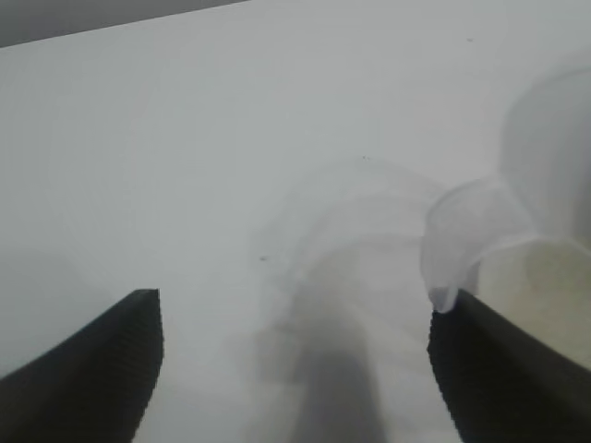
### the spot at pixel (466, 318) vs the spot at pixel (373, 254), which is further away
spot at pixel (373, 254)

### What is the distance between the camera and the spot at pixel (160, 157) (inches)?
10.0

### Which object lies further away from the lens, the spot at pixel (134, 303) or the spot at pixel (391, 296)?
spot at pixel (391, 296)

### What's the range from the camera to the spot at pixel (229, 390) (inches)?
6.6

### How far is it from the spot at pixel (289, 162) over to the spot at pixel (229, 390) (inches)?
4.5

### From the camera, how far is the spot at pixel (289, 162) (inches)?
9.4

### Measure the spot at pixel (373, 254) to the spot at pixel (160, 157), straight line. In inches, please.
5.1

